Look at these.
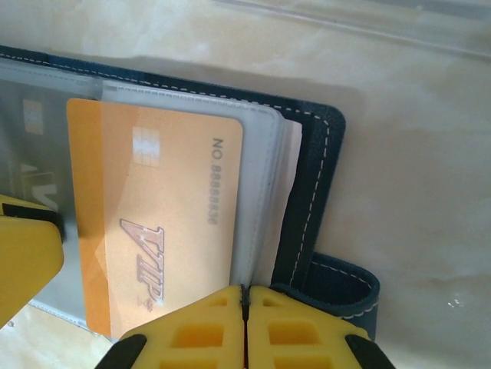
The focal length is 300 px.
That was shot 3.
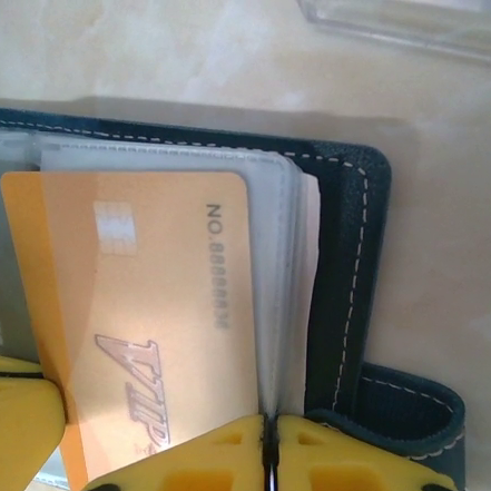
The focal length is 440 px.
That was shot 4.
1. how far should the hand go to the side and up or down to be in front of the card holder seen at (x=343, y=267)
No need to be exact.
Jog 0.01 meters right and 0.04 meters up.
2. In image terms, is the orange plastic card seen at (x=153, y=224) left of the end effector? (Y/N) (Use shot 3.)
Y.
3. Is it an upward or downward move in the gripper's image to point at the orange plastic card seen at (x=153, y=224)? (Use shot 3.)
Up, toward the orange plastic card seen at (x=153, y=224).
